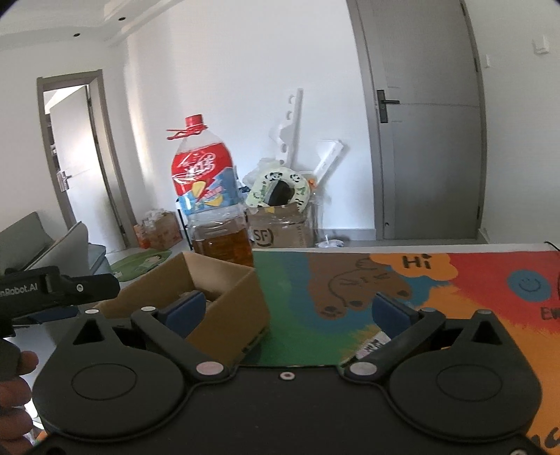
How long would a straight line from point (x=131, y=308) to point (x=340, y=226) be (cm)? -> about 185.4 cm
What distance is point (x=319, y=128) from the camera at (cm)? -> about 175.0 cm
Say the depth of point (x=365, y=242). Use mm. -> about 1975 mm
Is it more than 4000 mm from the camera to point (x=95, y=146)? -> no
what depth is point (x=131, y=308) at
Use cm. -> about 30.6 cm
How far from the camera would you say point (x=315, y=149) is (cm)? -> about 180.8 cm
